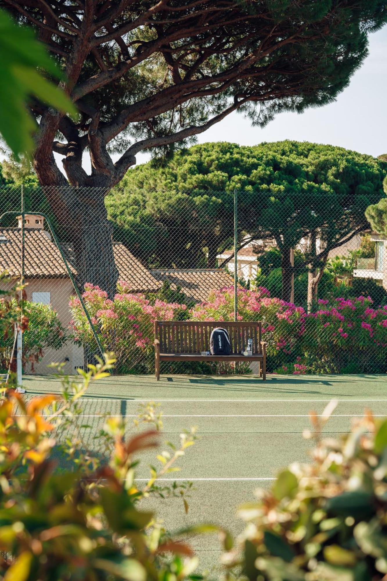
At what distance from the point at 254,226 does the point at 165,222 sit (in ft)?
15.4

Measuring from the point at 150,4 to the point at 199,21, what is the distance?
1205 mm

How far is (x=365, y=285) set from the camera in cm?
4369

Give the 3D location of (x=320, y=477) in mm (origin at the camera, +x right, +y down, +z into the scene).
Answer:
(207, 305, 2053)

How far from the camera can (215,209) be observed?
37781 millimetres

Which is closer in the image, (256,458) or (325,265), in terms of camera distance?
(256,458)

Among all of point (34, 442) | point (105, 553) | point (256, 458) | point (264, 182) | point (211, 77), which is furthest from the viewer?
point (264, 182)

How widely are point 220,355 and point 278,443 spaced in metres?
6.05

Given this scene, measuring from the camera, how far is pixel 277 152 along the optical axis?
206 feet

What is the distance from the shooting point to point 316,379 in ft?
62.9

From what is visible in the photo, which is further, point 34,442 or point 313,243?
point 313,243

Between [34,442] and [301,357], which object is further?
[301,357]

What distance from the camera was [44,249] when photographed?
40687mm

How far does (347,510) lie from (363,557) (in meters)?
0.08

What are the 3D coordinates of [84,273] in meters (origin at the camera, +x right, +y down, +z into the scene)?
(-1.97, -0.30, 22.70)

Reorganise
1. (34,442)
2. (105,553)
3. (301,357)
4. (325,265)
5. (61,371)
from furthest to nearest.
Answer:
(325,265) > (301,357) > (61,371) > (34,442) > (105,553)

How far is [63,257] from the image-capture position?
16391mm

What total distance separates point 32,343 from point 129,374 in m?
1.65

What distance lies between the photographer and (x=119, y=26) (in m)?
23.6

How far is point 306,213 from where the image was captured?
44000 millimetres

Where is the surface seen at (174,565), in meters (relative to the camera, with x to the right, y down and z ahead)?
(-0.03, 0.48, 2.20)

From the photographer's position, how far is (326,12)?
2159cm

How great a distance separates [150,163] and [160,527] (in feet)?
105
